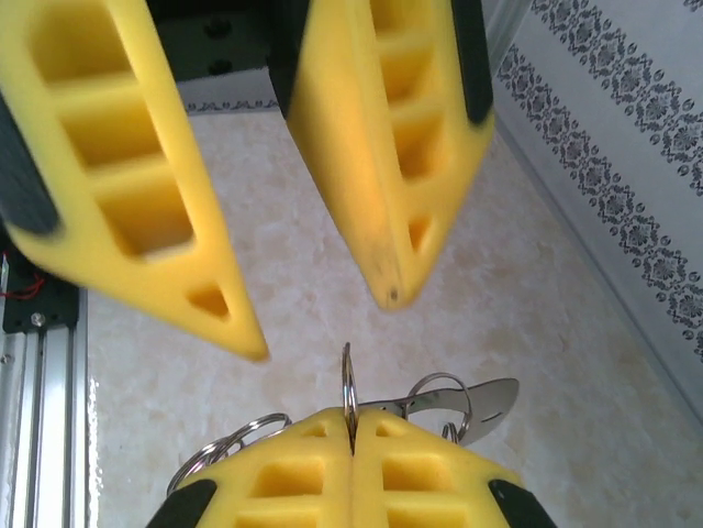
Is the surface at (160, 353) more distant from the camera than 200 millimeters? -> yes
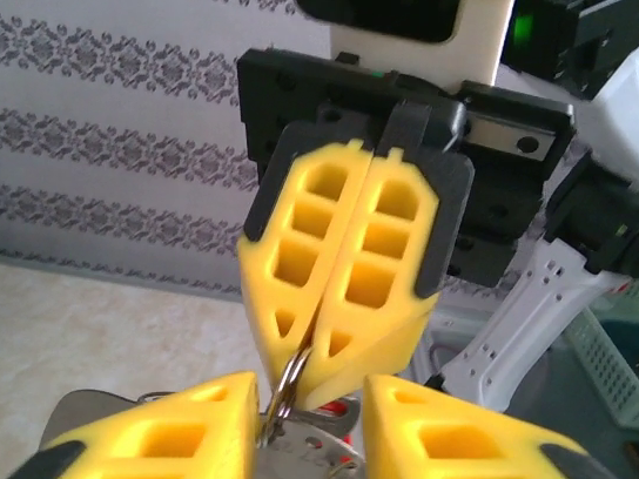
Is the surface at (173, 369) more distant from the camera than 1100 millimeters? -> no
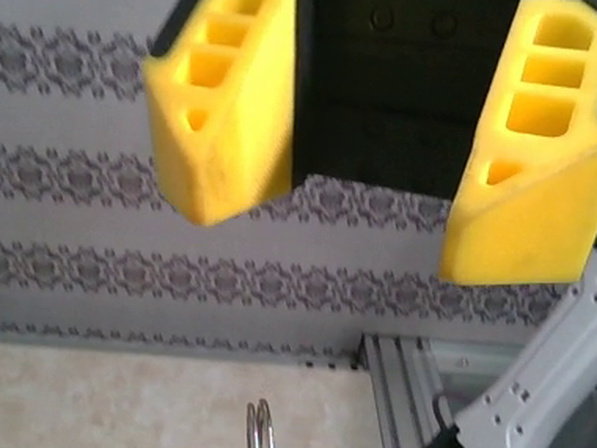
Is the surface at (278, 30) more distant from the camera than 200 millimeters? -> no
